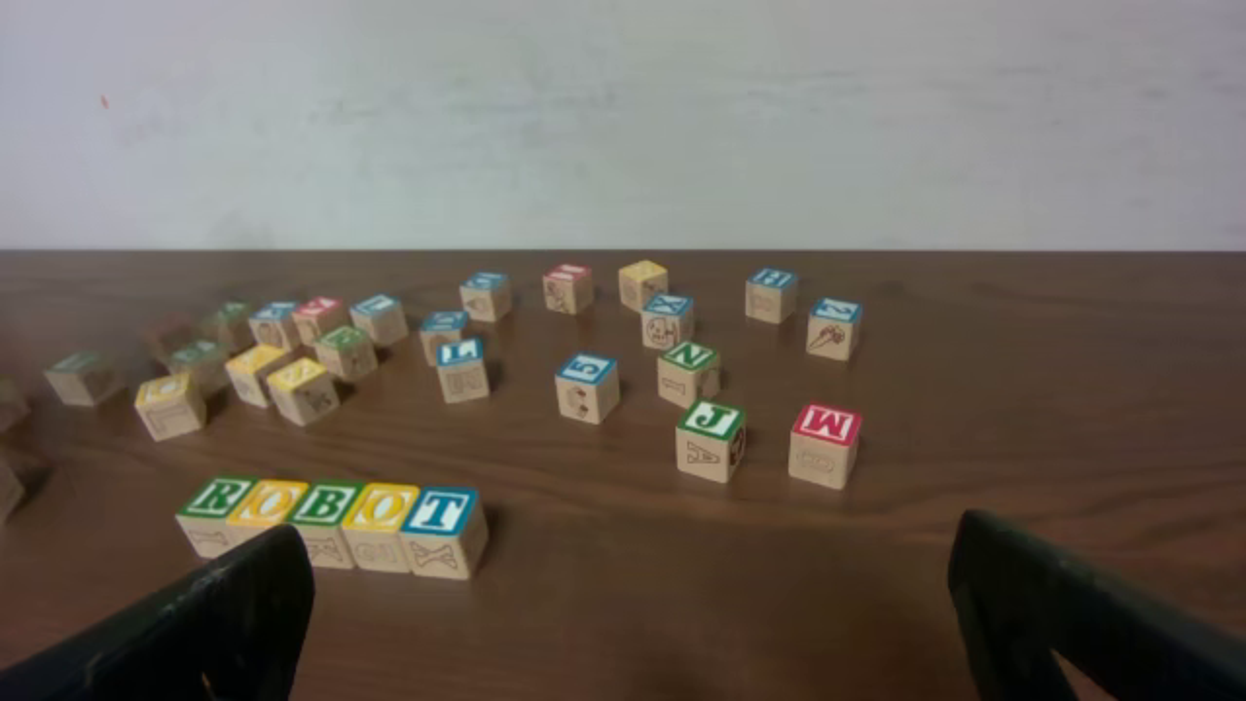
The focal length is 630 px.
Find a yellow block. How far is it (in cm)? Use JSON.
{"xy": [386, 499], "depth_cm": 31.0}
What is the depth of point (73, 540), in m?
0.346
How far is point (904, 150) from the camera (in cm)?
55.2
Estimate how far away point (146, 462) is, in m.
0.400
